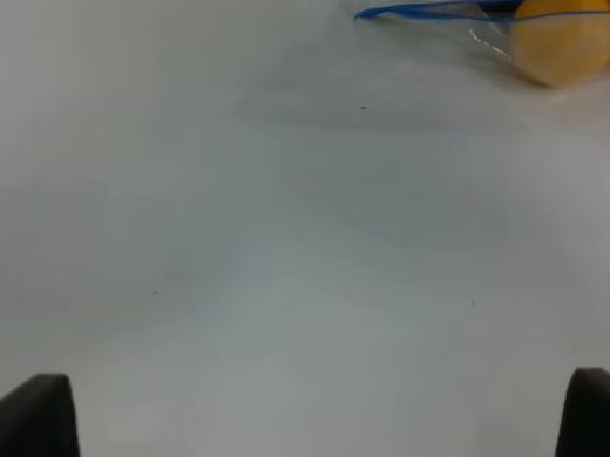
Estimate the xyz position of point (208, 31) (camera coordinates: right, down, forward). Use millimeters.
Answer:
(-68, -138, 504)

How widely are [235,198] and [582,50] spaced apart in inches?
9.31

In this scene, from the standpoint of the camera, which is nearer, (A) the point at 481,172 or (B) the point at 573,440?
(B) the point at 573,440

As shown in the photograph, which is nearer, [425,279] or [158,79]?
[425,279]

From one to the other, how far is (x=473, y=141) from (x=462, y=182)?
0.037 m

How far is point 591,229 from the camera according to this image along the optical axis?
40.0 centimetres

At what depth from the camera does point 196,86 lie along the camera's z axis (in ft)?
1.529

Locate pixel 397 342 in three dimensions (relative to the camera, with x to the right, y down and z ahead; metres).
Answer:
(0.045, 0.056, 0.348)

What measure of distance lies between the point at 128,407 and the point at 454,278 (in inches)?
6.92

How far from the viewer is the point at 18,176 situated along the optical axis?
0.409m

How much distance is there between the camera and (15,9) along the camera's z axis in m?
0.511

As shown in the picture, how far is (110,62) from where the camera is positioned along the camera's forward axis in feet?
1.566

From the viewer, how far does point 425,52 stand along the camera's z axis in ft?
1.627

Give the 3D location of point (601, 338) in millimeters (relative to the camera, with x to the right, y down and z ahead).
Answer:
(146, 54, 354)

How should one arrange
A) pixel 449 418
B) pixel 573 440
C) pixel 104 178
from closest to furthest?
pixel 573 440 → pixel 449 418 → pixel 104 178

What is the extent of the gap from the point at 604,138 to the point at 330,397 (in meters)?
0.250

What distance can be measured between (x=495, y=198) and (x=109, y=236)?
21.7cm

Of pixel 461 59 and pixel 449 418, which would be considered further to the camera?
pixel 461 59

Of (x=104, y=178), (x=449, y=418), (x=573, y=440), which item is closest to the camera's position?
(x=573, y=440)

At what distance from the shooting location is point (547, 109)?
463mm

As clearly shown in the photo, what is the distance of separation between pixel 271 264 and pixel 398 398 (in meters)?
0.098

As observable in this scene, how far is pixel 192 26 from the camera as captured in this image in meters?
0.506

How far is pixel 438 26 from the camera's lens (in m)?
0.513
